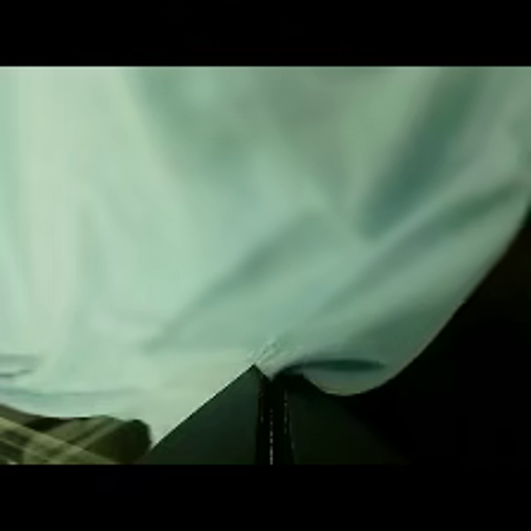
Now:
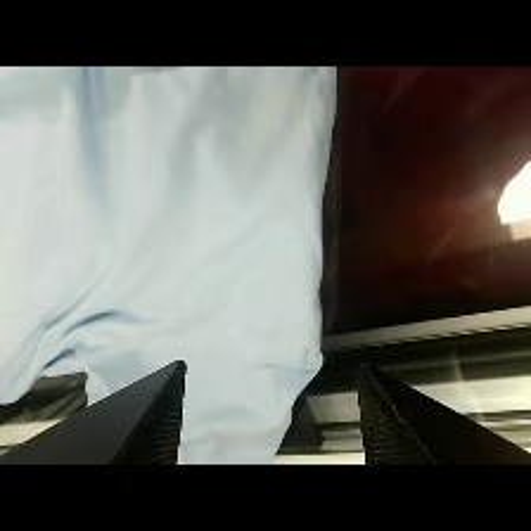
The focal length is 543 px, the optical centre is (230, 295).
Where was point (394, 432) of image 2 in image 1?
on the gripper
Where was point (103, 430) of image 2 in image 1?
on the gripper
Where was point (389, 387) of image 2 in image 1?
on the gripper
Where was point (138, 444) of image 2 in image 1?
on the gripper
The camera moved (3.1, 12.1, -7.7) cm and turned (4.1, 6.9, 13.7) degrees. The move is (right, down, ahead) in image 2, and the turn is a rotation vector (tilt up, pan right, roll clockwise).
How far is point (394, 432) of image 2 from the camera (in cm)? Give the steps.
Match in image 1: it moves with the camera, so can't triangulate
Depth by eye ≈ 13.5 cm
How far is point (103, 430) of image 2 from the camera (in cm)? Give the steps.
Match in image 1: it moves with the camera, so can't triangulate
Depth by eye ≈ 11.4 cm
